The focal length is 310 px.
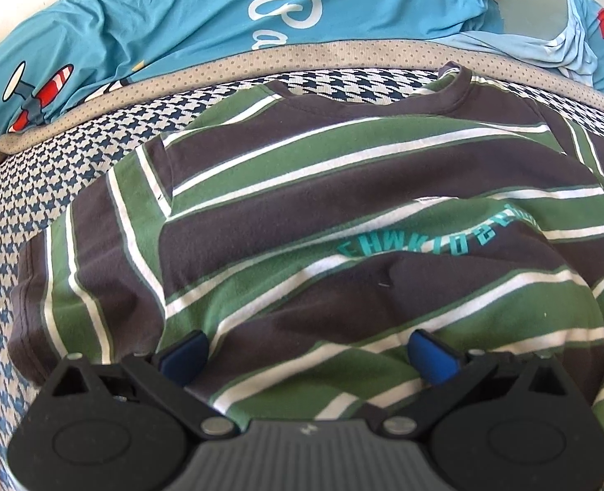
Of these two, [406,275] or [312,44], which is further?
[312,44]

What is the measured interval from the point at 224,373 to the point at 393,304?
8.5 centimetres

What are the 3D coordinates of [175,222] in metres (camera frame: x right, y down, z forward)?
(-0.073, -0.014, 0.167)

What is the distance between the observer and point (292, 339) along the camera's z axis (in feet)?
0.402

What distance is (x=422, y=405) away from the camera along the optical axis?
6.3 cm

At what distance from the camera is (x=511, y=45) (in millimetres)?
242

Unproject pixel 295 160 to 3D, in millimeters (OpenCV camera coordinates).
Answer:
(-4, -52, 186)

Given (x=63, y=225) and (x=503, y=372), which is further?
(x=63, y=225)

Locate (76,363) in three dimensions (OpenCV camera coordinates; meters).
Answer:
(-0.071, 0.035, 0.072)

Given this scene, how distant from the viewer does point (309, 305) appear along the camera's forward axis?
0.455 feet

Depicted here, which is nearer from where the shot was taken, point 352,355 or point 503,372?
point 503,372

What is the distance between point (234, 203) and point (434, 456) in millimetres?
153

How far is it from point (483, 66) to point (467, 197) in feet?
0.685

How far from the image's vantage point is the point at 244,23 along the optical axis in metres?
0.263

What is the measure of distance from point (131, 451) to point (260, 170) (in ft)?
0.545

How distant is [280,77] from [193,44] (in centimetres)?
11.1

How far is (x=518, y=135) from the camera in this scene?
0.189 metres

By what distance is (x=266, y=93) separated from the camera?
0.222m

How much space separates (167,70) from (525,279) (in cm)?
35.9

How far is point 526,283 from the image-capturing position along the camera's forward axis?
4.49 inches

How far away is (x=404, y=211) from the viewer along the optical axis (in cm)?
15.9

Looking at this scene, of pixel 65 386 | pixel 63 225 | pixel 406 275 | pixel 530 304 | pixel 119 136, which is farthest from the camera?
pixel 119 136

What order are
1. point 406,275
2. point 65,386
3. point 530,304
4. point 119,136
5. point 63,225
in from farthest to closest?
point 119,136 → point 63,225 → point 406,275 → point 530,304 → point 65,386
